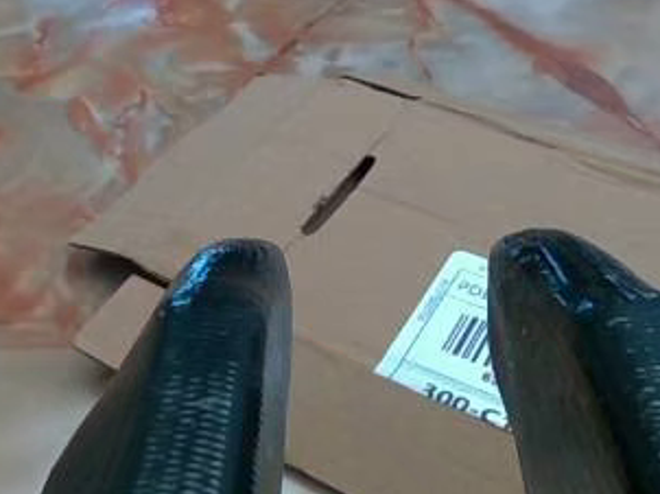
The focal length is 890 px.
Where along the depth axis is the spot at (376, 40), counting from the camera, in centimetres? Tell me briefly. 35.5 cm, roughly.
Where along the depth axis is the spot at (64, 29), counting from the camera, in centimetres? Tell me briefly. 38.0 cm, roughly.
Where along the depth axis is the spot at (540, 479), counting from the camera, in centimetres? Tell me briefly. 8.7 cm, roughly.
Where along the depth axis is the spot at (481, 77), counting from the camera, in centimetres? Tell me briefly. 32.8 cm, roughly.
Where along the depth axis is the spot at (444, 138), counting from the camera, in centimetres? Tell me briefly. 28.0 cm, roughly.
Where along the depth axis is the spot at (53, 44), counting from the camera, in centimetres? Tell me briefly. 36.9 cm, roughly.
